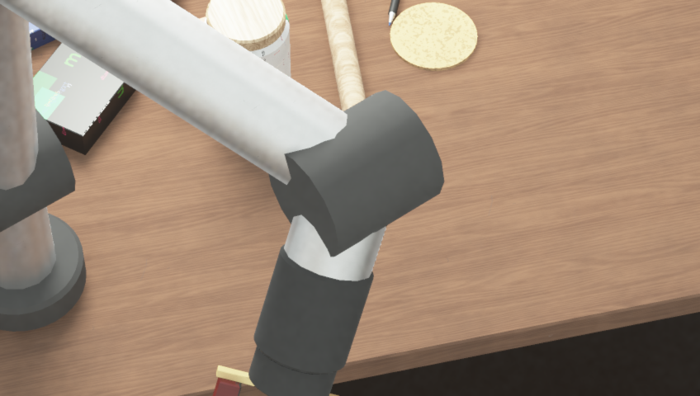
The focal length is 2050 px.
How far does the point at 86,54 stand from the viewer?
4.751ft

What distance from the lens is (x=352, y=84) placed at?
1969 mm

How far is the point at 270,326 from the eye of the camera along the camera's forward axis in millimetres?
1505

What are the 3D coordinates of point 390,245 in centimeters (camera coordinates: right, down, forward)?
(3.8, 4.4, 188.8)

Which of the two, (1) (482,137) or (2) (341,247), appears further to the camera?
(1) (482,137)

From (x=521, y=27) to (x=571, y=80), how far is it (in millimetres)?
82

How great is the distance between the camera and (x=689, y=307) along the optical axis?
1.869 m

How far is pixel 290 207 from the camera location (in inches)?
58.73

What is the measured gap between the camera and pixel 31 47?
202.2cm

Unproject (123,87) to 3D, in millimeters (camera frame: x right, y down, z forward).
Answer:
(-217, -105, 1966)

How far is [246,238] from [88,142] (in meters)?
0.184

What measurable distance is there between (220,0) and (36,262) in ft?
0.966

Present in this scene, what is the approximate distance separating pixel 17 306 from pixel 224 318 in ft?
0.600

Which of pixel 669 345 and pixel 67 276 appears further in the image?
pixel 669 345

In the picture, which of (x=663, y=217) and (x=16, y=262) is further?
(x=663, y=217)

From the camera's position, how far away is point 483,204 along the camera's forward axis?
6.287ft

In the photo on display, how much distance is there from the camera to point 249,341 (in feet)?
5.984
